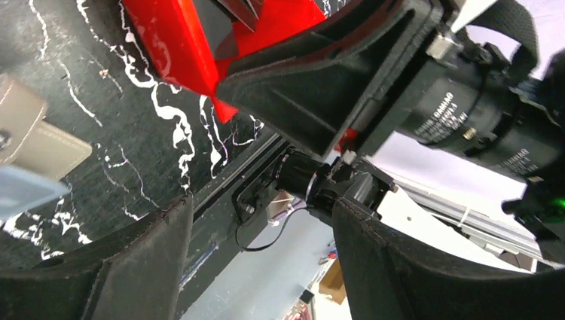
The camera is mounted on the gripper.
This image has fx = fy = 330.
- the point at (542, 240) camera distance: 20.2cm
- estimated 3D distance, the point at (495, 131) to the point at (542, 240): 7.8cm
- range to the point at (495, 131): 18.4cm
- farther item, the point at (267, 73) vs the point at (371, 211): The point at (371, 211)
- depth of the point at (503, 109): 17.5cm
- the point at (503, 109) distance from the point at (322, 141): 9.5cm
- the point at (16, 73) z-depth: 18.1cm
